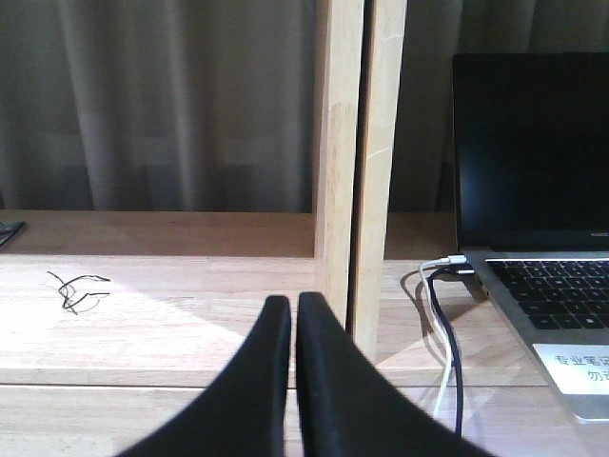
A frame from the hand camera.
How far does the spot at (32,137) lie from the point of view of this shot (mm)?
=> 669 millimeters
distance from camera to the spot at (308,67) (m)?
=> 0.627 meters
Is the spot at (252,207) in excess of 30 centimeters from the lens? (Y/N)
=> Y
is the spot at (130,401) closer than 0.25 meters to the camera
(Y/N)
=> N
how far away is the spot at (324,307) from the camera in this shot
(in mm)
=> 105 millimeters
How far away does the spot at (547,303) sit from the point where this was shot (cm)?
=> 41.8 centimeters
